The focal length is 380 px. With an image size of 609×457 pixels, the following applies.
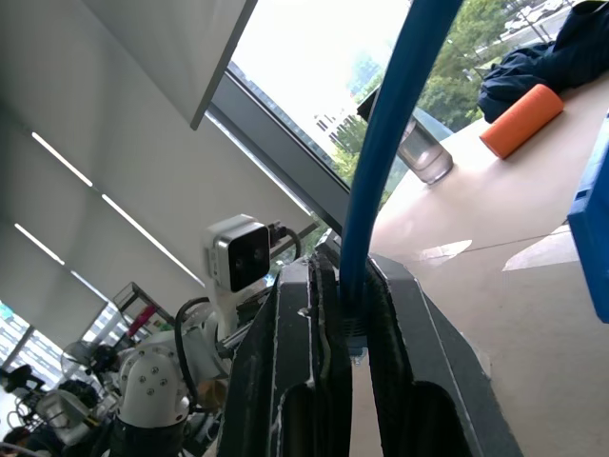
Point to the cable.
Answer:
(385, 144)

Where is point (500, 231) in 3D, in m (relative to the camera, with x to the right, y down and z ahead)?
(0.226, 0.004, 0.421)

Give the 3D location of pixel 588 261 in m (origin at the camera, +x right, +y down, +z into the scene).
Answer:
(0.166, 0.019, 0.213)

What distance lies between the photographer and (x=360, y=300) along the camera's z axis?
81 mm

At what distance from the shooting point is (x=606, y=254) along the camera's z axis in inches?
8.24

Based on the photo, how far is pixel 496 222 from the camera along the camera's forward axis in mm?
445

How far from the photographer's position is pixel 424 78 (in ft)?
0.194

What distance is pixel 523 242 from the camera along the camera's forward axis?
0.374m

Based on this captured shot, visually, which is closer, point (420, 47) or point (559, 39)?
point (420, 47)

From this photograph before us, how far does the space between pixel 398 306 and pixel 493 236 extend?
0.408m

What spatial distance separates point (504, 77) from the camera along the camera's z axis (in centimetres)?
60.8

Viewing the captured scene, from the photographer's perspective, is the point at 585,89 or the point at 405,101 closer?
the point at 405,101

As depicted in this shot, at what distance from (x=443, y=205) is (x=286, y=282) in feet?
1.906

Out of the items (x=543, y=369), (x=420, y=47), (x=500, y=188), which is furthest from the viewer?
(x=500, y=188)

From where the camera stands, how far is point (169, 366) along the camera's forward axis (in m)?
0.296

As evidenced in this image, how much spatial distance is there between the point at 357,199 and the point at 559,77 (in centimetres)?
66.3

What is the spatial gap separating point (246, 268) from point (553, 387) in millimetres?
212

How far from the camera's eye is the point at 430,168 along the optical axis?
71.8cm
